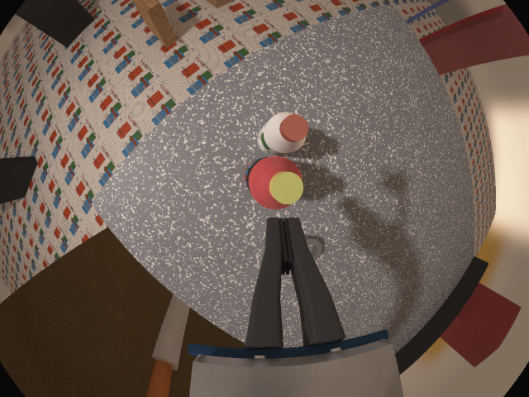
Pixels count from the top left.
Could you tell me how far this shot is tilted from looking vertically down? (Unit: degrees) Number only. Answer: 14
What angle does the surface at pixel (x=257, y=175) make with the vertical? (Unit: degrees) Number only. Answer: 31
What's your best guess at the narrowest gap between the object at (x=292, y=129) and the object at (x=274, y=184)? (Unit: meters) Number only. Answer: 0.008
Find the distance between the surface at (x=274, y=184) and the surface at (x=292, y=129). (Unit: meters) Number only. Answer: 0.070
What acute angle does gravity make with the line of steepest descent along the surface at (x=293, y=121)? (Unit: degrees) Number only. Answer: 90
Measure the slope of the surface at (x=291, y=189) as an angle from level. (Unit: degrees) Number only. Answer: 0
